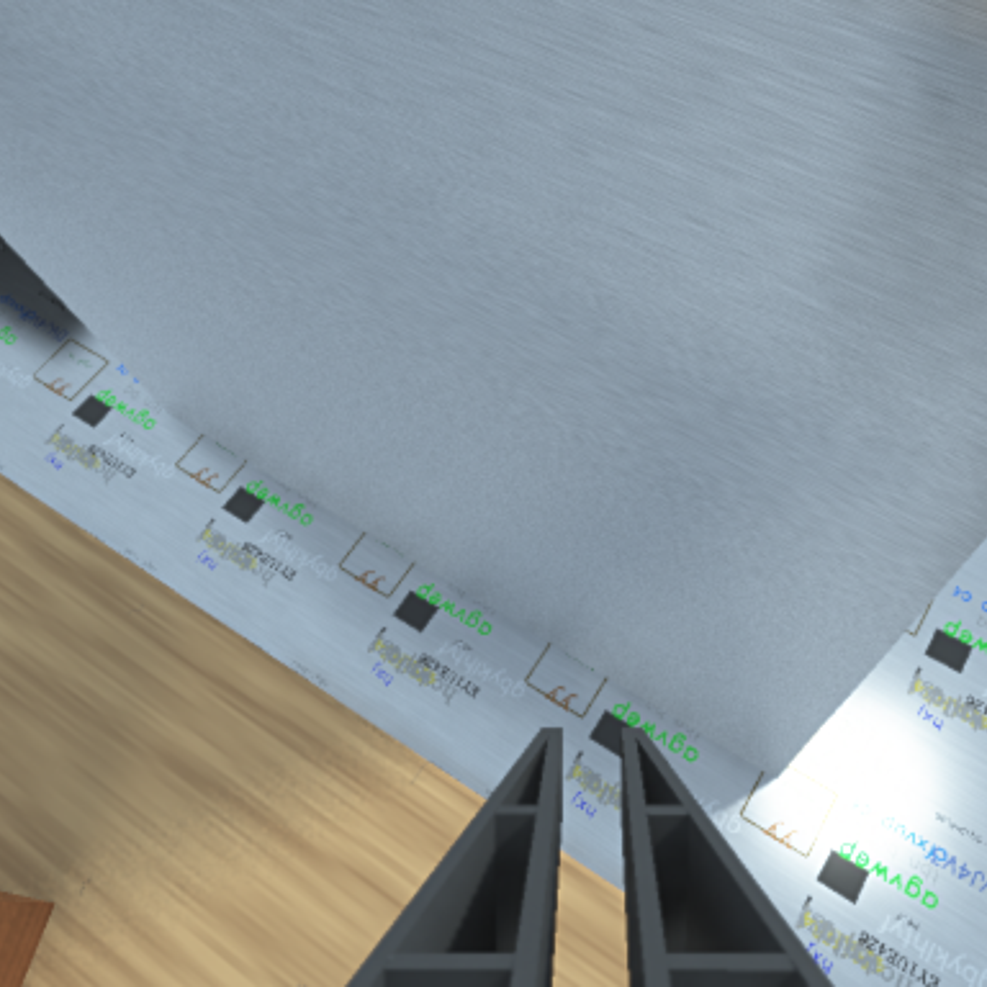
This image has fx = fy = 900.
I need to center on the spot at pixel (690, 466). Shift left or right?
right
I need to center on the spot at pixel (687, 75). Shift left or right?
right
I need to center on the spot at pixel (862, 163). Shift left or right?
right
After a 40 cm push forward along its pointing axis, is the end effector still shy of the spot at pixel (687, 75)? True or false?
False
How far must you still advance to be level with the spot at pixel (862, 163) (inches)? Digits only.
7.1
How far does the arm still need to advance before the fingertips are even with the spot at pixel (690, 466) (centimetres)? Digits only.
41.8
